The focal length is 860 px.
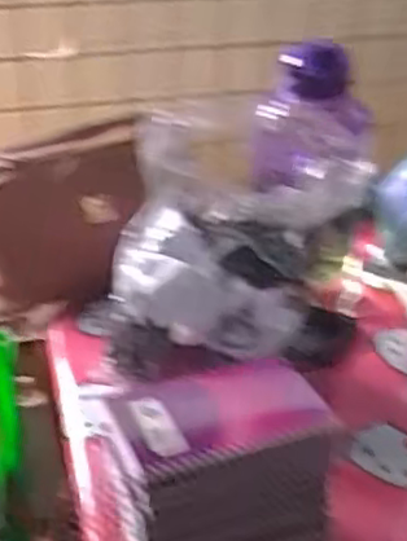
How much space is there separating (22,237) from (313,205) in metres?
0.359

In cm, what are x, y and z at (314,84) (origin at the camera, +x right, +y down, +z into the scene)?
(10.9, -17.9, 85.9)

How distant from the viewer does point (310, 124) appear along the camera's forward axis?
789 mm

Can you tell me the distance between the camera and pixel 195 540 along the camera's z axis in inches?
21.11

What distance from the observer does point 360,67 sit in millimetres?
1074

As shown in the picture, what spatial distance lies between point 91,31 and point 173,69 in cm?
10.2

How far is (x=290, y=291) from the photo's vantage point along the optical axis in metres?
0.739

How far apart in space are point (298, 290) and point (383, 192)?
0.262m

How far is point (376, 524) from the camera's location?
0.633 m

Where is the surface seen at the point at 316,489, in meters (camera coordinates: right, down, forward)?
(0.073, 0.141, 0.536)

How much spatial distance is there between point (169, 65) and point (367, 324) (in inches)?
14.56

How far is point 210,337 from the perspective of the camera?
743mm

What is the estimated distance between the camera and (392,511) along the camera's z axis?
2.122 ft

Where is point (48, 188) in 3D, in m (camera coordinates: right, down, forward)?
(-0.155, -0.081, 0.887)

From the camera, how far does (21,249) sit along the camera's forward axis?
3.086ft

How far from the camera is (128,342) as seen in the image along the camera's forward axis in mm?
775
